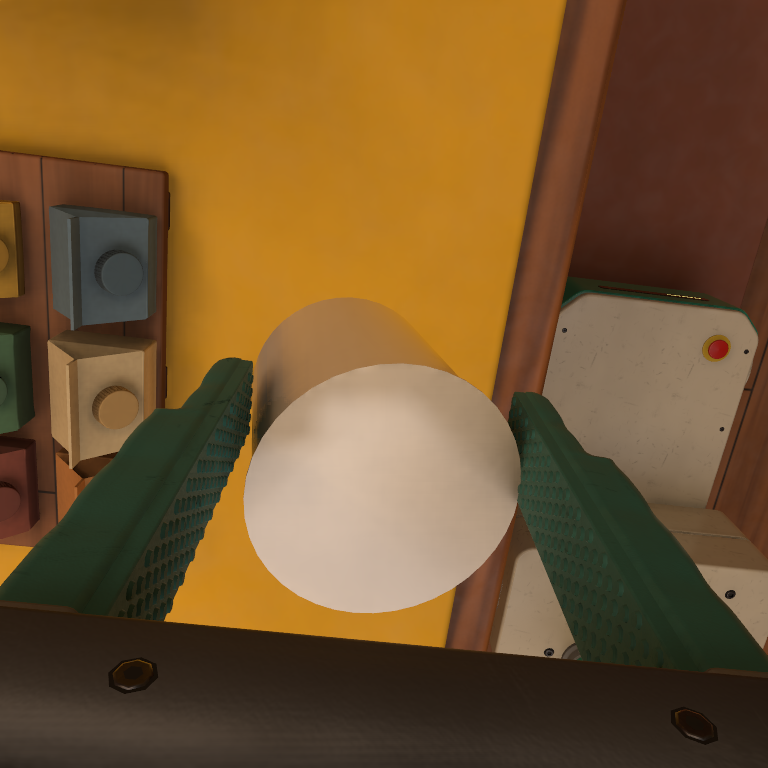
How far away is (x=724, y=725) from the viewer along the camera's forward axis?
7.1 cm

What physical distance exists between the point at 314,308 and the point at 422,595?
0.346 feet

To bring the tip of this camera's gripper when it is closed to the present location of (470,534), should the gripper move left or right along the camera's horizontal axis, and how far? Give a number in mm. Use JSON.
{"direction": "right", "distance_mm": 26}

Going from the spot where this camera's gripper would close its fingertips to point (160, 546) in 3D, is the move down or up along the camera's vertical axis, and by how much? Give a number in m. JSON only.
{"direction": "down", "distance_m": 0.020}

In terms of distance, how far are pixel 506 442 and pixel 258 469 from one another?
6.6 cm

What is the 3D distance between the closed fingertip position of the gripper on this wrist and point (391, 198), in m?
0.348

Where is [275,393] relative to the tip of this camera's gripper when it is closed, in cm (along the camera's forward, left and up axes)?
(-1.8, 3.0, 0.6)

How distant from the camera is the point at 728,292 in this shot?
131.3 centimetres

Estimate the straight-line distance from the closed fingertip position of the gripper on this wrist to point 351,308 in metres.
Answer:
0.043

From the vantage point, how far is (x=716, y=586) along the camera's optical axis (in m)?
1.054

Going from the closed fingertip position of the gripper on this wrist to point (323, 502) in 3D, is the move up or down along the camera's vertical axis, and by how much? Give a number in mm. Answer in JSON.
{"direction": "down", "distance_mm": 23}

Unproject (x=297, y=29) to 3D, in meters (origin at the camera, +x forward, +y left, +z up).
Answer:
(0.481, 0.062, 0.256)

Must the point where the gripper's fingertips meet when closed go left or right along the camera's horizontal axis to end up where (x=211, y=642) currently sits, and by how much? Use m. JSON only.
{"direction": "left", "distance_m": 0.018}

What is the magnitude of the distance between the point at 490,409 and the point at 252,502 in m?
0.067

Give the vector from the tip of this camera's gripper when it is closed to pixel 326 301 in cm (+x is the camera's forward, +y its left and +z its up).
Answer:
(3.5, 2.0, 3.9)

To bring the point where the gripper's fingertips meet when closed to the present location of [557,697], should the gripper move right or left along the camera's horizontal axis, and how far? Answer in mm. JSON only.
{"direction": "right", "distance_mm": 20}

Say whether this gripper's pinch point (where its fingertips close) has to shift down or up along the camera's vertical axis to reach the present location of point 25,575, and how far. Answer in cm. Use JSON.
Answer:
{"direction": "down", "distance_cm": 1.9}

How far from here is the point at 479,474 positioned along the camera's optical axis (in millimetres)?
183

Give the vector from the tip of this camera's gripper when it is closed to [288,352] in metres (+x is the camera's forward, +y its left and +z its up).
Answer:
(0.001, 0.029, 0.018)

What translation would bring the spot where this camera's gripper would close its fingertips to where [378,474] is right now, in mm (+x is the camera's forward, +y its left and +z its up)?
(-31, 0, -15)
